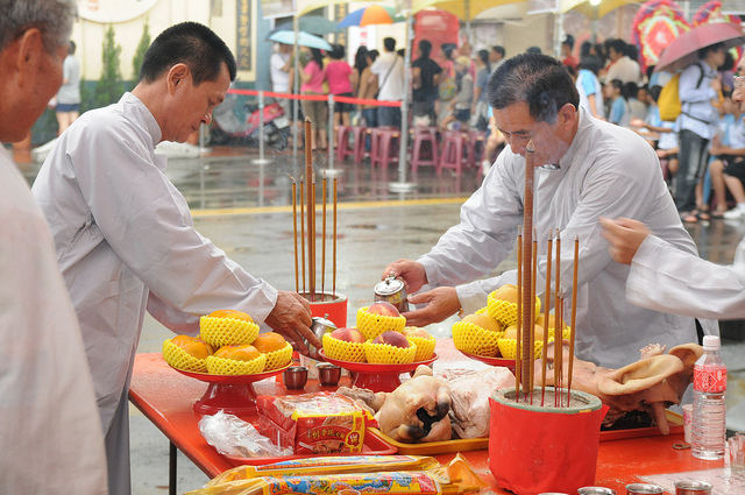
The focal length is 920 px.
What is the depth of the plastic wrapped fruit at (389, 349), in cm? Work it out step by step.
Edges: (364, 347), (416, 347)
Physical size ≈ 11.8 cm
Size in the image = 416 − 364 = 52 px
Depth = focal length × physical size ÷ size in the image = 920 × 11.8 ÷ 52 = 208.8 cm
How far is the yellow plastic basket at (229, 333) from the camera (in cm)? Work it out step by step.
Edges: (200, 327), (259, 334)
Physical size ≈ 13.0 cm
Size in the image = √((259 − 200)² + (334 − 327)²) = 59 px
Depth = focal length × physical size ÷ size in the image = 920 × 13.0 ÷ 59 = 202.7 cm
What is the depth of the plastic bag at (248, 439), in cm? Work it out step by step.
Edges: (205, 415), (281, 456)
Physical size ≈ 15.9 cm
Size in the image = √((281 − 205)² + (456 − 415)²) = 86 px
Depth = focal length × physical size ÷ size in the image = 920 × 15.9 ÷ 86 = 170.1 cm
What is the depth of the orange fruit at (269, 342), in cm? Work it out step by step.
Edges: (254, 347), (283, 337)
Physical size ≈ 6.8 cm
Size in the image = √((283 − 254)² + (347 − 337)²) = 31 px
Depth = focal length × physical size ÷ size in the image = 920 × 6.8 ÷ 31 = 201.8 cm
